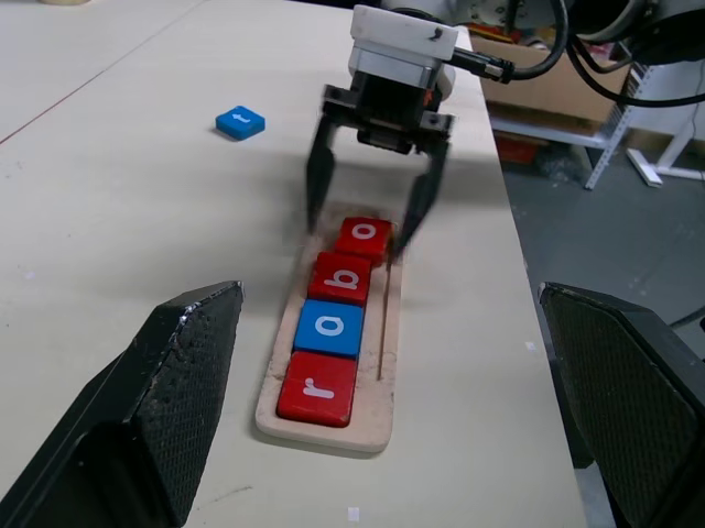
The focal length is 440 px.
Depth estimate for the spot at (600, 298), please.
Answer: about 8.4 cm
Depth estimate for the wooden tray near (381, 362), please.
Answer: about 22.4 cm
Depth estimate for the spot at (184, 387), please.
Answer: about 7.0 cm
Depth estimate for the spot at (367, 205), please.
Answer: about 32.7 cm
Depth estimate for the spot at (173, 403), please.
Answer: about 6.7 cm
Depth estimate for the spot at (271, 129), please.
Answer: about 39.8 cm
